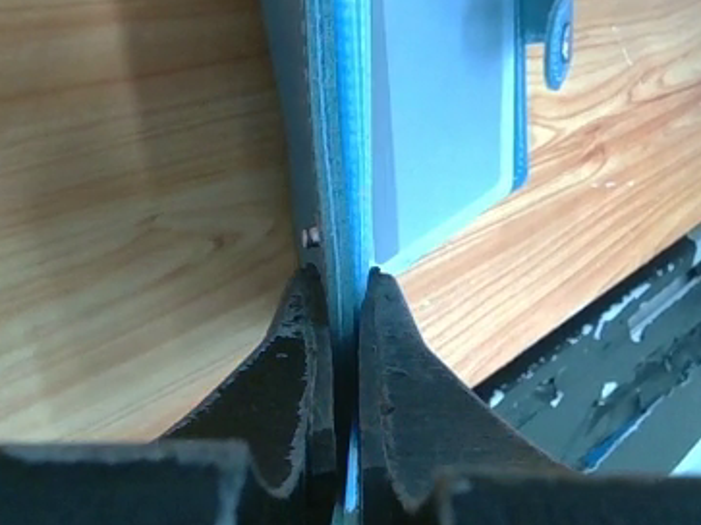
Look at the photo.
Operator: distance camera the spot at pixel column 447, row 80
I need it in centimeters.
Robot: 19.4 cm
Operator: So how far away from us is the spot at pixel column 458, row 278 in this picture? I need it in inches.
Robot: 9.6 in
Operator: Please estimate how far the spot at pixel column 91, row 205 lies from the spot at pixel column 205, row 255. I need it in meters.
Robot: 0.029 m
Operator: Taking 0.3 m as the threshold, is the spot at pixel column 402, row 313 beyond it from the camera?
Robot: no
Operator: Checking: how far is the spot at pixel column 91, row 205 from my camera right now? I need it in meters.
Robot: 0.151 m
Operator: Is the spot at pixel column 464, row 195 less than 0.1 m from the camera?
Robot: no
